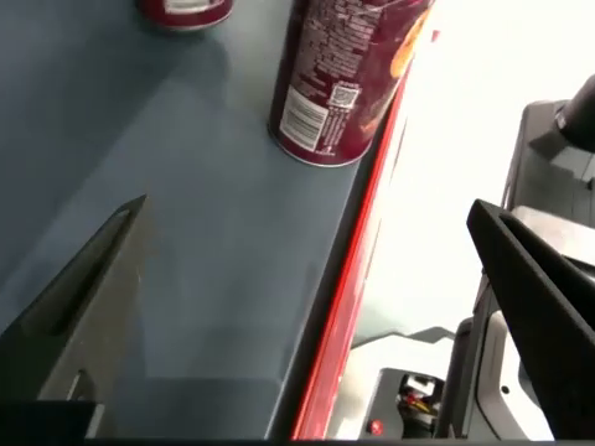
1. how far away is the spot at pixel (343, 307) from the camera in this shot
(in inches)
8.3 in
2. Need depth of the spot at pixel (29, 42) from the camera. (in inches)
10.1 in
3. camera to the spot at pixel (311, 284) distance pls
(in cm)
20.3 cm
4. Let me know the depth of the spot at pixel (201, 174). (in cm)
22.7 cm
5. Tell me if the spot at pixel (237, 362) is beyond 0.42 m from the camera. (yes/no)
no
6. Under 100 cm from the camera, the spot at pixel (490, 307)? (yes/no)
yes
